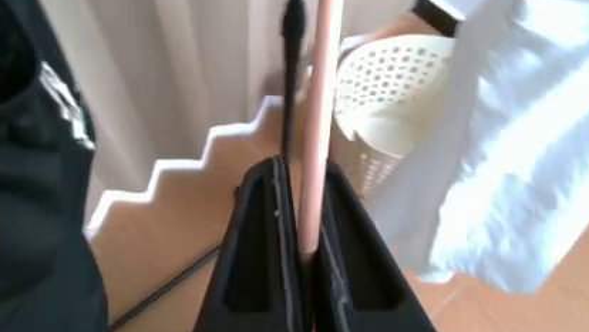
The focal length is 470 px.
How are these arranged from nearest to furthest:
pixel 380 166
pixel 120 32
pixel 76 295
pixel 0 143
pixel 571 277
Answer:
pixel 0 143 < pixel 76 295 < pixel 120 32 < pixel 380 166 < pixel 571 277

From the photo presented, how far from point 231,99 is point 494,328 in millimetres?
1002

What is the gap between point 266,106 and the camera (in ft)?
5.340

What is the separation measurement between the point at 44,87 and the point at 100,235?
1.012 m

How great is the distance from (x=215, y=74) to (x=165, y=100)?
184mm

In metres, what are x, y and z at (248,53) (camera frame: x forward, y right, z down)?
(1.289, -0.127, -0.307)

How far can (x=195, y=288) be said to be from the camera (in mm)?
1277

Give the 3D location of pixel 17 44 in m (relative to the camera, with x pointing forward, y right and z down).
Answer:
(0.391, -0.241, -0.106)

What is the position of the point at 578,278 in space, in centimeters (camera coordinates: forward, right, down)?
(137.7, 82.1, 32.8)

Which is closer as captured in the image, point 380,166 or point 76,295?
point 76,295

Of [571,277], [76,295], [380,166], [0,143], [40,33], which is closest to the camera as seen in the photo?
[0,143]

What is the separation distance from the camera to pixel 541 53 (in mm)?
406

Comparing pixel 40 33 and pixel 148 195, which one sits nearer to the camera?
pixel 40 33

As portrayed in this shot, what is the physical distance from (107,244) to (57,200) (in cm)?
92.8

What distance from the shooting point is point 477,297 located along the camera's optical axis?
133.6 cm

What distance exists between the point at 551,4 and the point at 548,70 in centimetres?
5.4

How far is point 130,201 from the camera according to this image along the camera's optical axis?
140.6 centimetres

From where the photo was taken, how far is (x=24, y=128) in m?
0.398

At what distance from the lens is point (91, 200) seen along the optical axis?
4.205 feet

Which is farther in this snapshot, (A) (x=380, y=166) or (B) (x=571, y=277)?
(B) (x=571, y=277)

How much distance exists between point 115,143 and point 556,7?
101.7cm

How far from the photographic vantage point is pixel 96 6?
92.8 cm

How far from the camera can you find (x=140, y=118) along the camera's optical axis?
1254 millimetres
